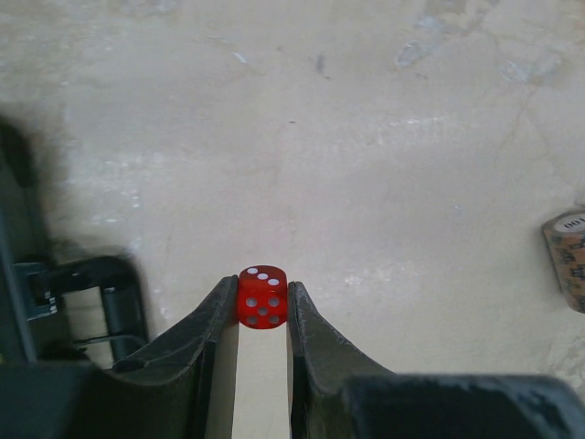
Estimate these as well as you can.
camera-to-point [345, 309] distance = 30.8 cm.
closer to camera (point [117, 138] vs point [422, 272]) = Point [117, 138].
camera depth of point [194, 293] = 29.2 cm.
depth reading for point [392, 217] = 29.5 cm.
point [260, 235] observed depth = 28.8 cm.
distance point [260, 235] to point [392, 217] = 9.9 cm.
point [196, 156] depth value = 27.1 cm.
